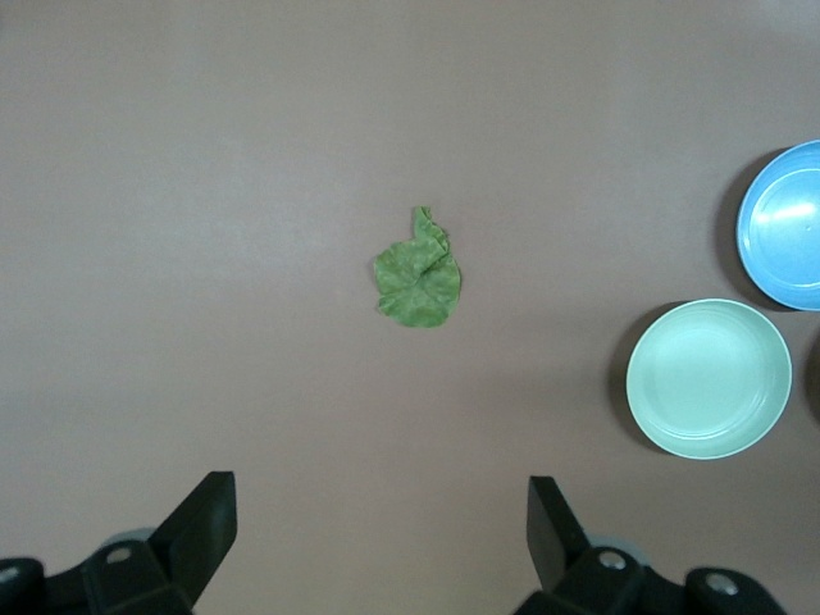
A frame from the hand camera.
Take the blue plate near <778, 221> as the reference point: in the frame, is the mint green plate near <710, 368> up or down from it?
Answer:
down
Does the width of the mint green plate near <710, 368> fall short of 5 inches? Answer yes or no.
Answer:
no
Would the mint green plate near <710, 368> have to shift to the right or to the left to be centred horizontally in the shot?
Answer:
left
